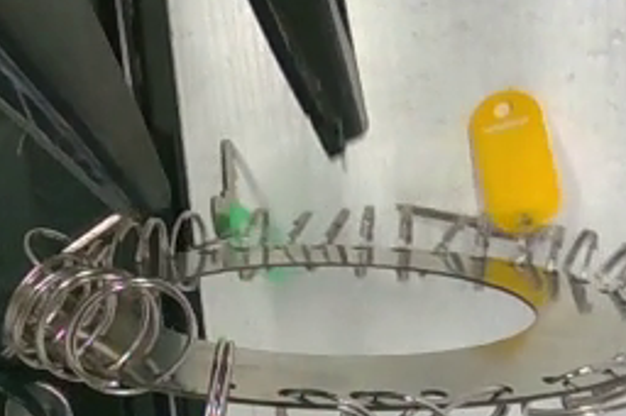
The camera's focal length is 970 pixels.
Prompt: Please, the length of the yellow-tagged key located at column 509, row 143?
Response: 45 mm

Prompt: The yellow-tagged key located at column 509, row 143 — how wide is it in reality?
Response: 24 mm

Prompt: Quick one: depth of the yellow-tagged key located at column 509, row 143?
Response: 306 mm

